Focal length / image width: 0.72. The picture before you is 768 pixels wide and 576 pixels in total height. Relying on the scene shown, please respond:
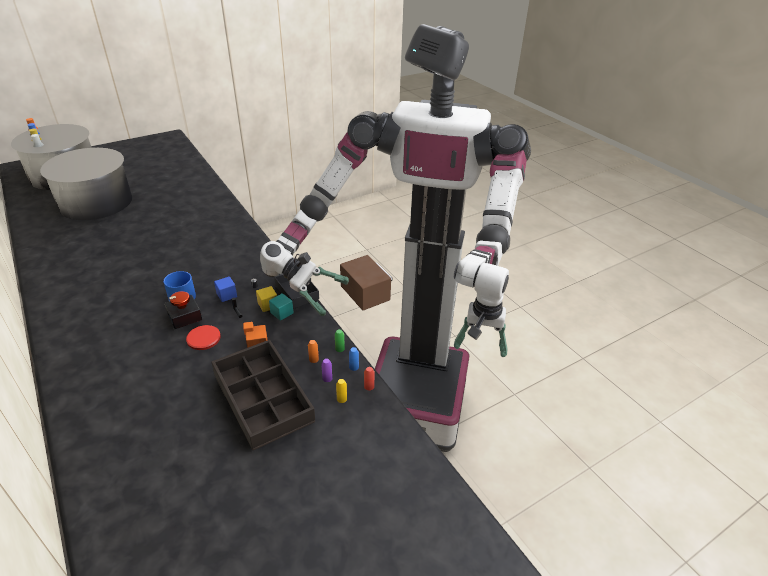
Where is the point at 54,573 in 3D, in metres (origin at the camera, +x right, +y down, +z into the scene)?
(-0.574, 0.497, 0.970)

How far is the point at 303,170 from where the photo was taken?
11.844ft

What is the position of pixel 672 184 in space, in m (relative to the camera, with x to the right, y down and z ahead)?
(2.187, -0.785, 4.221)

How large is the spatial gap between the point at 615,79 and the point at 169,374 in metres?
4.495

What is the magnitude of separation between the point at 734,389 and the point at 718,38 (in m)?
2.617

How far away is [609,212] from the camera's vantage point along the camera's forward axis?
387.8cm

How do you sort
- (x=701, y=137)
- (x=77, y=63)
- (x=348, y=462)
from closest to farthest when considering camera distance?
1. (x=348, y=462)
2. (x=77, y=63)
3. (x=701, y=137)

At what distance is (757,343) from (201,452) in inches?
111.86

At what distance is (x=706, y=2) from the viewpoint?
12.644 feet

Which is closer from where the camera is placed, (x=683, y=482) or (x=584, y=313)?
(x=683, y=482)

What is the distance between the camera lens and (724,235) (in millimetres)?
3676

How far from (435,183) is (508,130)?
25.6cm

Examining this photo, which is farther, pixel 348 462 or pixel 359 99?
pixel 359 99

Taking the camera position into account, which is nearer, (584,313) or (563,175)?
(584,313)

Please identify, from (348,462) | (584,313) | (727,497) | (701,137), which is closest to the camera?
(348,462)

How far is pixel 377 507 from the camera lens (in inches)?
46.43

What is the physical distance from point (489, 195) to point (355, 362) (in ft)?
1.876

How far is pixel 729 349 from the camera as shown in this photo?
2836 millimetres

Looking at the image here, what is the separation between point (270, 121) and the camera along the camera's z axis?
130.05 inches

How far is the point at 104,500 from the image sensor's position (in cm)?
117.9

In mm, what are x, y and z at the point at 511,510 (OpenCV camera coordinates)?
(487, 849, 2125)

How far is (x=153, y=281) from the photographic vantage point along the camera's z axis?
176.2 centimetres

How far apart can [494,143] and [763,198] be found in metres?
3.400
